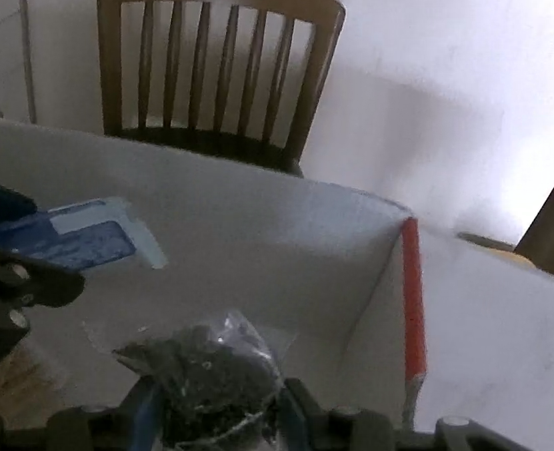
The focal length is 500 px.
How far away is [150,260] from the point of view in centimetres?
22.2

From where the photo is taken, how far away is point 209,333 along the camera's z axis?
0.143 meters

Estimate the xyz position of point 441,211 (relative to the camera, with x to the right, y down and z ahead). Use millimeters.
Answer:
(406, -39, 1180)

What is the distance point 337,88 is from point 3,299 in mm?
961

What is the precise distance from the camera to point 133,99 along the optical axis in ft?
3.225

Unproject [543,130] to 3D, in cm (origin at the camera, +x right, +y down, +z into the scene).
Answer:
(59.9, -22.1, 98.6)

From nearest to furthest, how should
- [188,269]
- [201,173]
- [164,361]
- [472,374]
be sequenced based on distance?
[164,361] < [201,173] < [188,269] < [472,374]

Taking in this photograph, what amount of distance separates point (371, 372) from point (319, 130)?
0.902 meters

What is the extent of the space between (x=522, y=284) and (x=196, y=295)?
0.902ft

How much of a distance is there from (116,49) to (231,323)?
2.807ft

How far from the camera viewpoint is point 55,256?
0.199m

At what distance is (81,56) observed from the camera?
1.030m

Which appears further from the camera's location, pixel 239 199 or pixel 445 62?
pixel 445 62

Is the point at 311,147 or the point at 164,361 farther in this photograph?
the point at 311,147

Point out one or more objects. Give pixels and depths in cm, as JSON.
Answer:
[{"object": "white table", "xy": [535, 350], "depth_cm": 33.6}, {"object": "box", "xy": [235, 210], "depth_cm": 25.3}, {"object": "packet", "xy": [75, 243], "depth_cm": 20.7}]

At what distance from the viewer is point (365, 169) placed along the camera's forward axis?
3.731ft

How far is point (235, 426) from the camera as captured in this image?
0.133 meters

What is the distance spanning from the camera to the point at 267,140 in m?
1.051
